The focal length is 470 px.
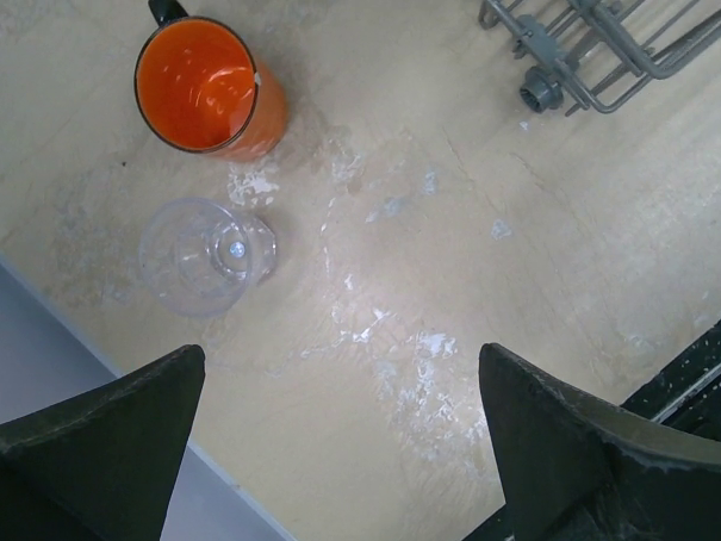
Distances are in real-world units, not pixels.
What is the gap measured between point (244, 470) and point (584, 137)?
0.418 metres

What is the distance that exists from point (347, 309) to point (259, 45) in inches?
9.21

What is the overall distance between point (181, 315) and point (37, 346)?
155 mm

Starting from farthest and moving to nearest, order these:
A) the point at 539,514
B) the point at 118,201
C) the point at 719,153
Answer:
the point at 118,201 > the point at 719,153 > the point at 539,514

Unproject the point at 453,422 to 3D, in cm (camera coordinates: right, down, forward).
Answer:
(8.2, 13.4, 40.5)

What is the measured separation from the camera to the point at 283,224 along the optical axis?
40.3cm

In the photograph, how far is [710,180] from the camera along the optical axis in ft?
1.177

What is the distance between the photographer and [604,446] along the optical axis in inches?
2.84

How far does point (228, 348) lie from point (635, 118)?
392 millimetres

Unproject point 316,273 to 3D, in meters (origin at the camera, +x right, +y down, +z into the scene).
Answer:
(-0.038, 0.003, 0.405)

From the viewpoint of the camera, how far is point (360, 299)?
1.321ft

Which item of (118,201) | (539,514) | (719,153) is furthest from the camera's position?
(118,201)

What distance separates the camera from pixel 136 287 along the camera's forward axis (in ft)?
1.400

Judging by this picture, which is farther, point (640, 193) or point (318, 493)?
point (318, 493)

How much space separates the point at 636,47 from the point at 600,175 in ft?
0.570

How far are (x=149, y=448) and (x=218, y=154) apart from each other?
0.261m

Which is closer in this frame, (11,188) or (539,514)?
(539,514)

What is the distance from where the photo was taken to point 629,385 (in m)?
0.384

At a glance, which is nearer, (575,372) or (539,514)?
(539,514)

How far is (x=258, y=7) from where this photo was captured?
0.386 metres

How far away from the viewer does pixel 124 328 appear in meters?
0.433

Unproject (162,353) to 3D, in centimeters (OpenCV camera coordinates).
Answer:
(-18.4, 7.7, 43.1)

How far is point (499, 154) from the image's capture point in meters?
0.375
